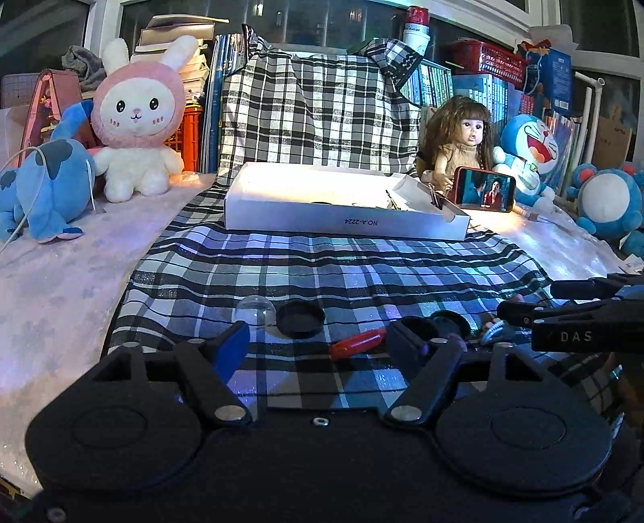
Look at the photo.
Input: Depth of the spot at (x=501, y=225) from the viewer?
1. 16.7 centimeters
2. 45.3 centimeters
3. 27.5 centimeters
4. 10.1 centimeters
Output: 2.
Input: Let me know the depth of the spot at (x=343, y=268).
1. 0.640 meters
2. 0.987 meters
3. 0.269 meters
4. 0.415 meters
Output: 3.
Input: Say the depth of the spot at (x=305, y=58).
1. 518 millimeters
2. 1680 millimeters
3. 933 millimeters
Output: 1.
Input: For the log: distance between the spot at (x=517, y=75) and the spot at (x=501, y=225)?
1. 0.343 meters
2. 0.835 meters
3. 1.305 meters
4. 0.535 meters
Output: 4.
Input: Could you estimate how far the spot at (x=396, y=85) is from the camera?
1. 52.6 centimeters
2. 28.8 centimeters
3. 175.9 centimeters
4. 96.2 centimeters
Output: 1.
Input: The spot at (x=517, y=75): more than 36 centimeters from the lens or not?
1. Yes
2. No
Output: 1.
